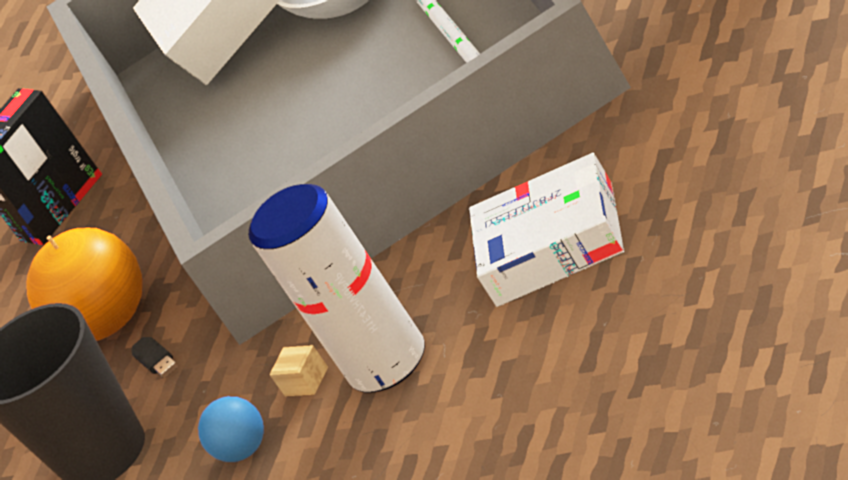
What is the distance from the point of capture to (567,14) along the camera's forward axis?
1.966 metres

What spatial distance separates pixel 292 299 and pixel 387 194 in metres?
0.151

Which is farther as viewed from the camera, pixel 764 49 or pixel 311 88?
pixel 311 88

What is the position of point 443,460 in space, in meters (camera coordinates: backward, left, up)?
(-1.825, -0.011, -0.128)

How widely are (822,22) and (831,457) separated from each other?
383mm

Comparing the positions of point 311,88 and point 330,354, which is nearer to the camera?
point 330,354

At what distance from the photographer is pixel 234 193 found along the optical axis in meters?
2.132

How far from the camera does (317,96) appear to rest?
85.47 inches

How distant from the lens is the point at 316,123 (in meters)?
2.147

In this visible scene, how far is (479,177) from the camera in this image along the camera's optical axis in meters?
2.003

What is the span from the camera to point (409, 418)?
186.8 centimetres

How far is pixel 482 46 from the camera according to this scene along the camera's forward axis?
211.8cm

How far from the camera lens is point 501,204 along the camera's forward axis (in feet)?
6.339

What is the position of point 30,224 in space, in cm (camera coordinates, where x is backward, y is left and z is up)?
(-219.4, 27.6, 1.1)

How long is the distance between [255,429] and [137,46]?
1.658 ft

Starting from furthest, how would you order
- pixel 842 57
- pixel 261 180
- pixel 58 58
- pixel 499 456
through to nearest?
1. pixel 58 58
2. pixel 261 180
3. pixel 842 57
4. pixel 499 456

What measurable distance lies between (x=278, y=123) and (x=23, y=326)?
284 millimetres
